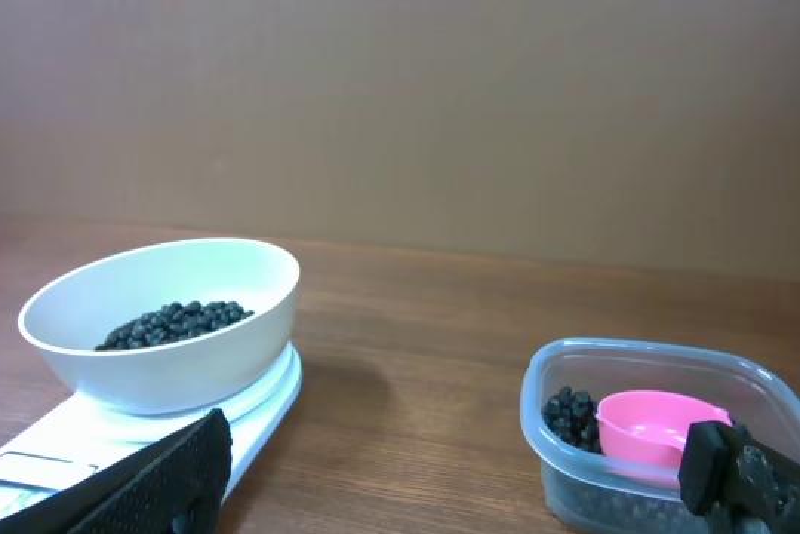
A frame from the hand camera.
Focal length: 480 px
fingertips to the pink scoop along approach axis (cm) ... 16.5
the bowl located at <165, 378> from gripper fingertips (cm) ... 25.1
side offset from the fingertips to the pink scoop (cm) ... right by 11.3
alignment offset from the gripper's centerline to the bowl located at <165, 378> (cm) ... left by 17.4 and down by 10.2
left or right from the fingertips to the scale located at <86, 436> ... left
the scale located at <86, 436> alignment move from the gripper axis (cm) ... left by 24.5 and down by 15.6
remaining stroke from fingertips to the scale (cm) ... 15.9
